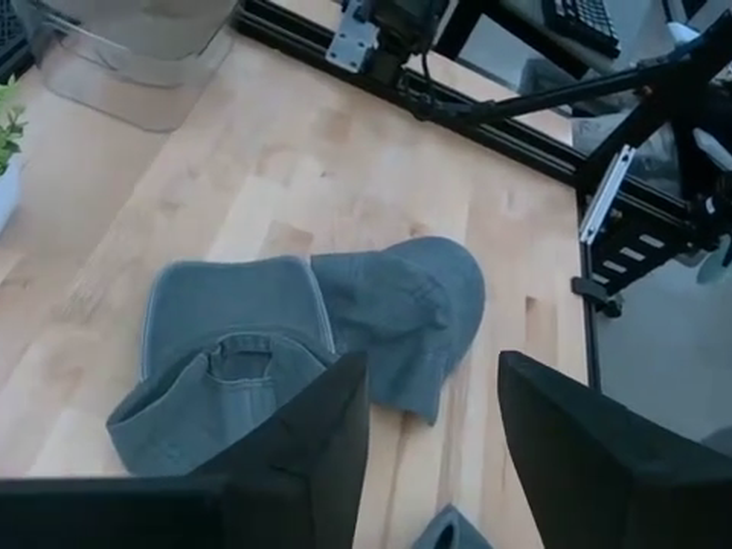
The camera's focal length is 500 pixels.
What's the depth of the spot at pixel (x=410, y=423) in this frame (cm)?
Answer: 48.8 cm
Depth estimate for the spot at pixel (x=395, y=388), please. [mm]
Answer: 475 mm
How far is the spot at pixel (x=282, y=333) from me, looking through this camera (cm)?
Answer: 44.9 cm
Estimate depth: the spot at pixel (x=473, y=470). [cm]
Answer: 48.5 cm
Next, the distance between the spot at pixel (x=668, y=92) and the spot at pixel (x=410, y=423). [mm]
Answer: 548 mm
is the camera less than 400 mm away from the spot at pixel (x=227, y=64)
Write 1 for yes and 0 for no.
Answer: 0
